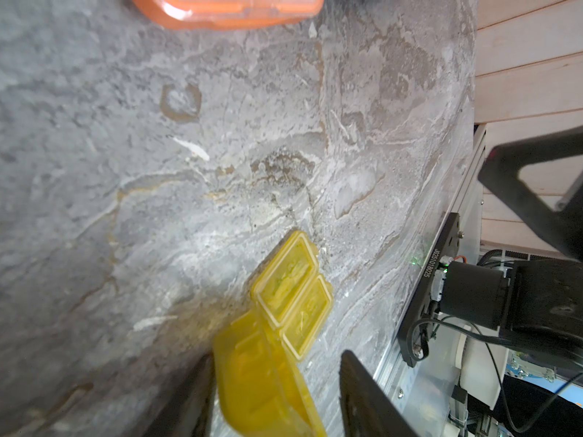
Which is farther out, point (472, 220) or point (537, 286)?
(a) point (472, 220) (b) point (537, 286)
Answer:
a
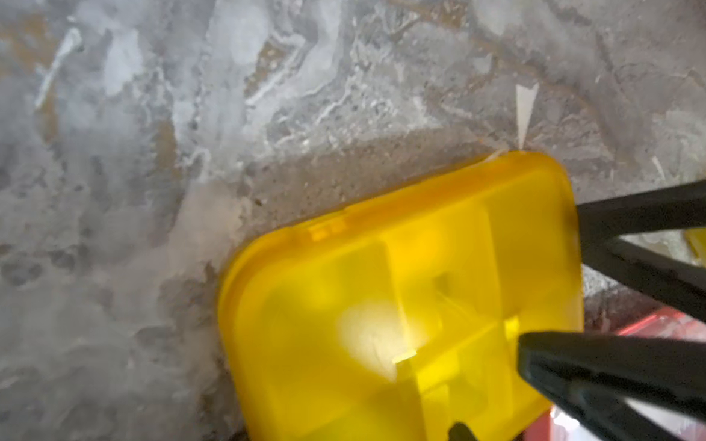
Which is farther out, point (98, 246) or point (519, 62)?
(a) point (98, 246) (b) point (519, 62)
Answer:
b
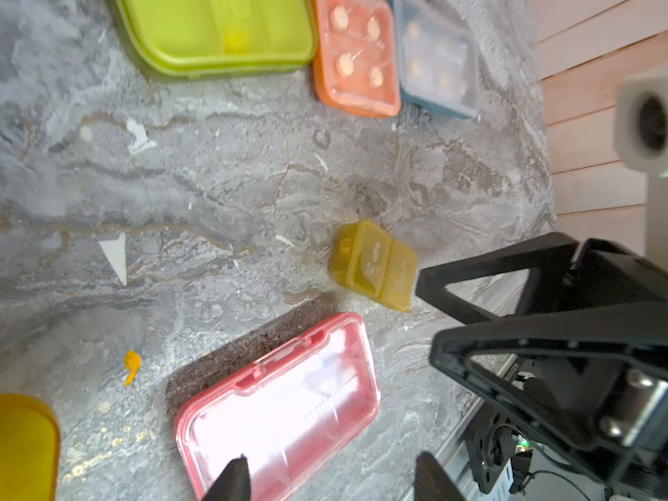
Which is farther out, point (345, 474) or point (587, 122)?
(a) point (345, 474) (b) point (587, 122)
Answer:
b
